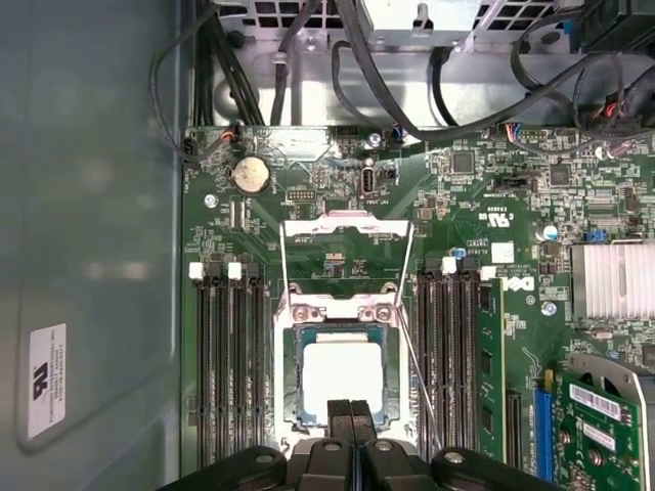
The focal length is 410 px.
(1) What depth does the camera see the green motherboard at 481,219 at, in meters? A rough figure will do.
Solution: That's 0.24 m.
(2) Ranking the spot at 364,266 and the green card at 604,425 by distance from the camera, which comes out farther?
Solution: That would be the spot at 364,266.
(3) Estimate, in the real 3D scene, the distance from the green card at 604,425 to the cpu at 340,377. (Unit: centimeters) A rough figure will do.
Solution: Around 12 cm, point to point.
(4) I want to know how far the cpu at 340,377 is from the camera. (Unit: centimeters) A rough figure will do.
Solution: Approximately 22 cm.
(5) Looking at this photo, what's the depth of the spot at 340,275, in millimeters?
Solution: I'd estimate 232 mm.
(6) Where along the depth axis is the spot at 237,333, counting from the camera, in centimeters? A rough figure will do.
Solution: The spot at 237,333 sits about 23 cm away.
